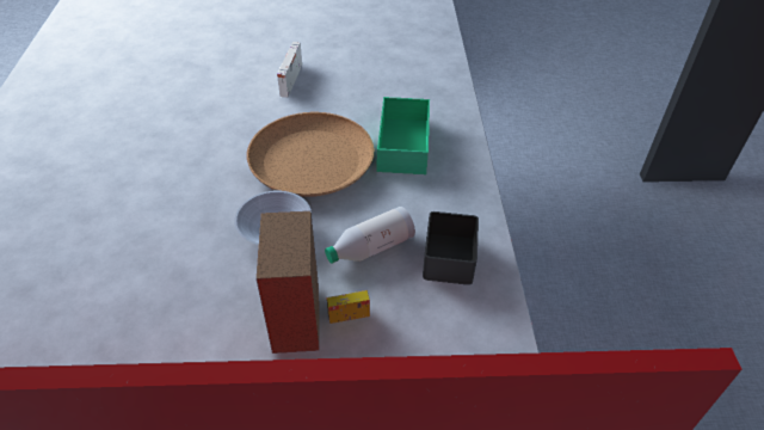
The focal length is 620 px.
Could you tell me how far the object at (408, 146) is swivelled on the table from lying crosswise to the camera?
roughly 86 degrees
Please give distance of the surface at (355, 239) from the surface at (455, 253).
roughly 20 cm
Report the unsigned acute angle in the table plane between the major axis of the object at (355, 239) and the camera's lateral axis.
roughly 31 degrees
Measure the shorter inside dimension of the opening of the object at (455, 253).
roughly 9 cm
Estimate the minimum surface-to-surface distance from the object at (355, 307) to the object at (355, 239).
roughly 9 cm
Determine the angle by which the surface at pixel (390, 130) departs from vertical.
roughly 90 degrees
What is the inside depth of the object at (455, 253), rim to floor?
roughly 6 cm
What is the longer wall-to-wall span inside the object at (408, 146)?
roughly 18 cm
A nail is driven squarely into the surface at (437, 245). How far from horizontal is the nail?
roughly 90 degrees
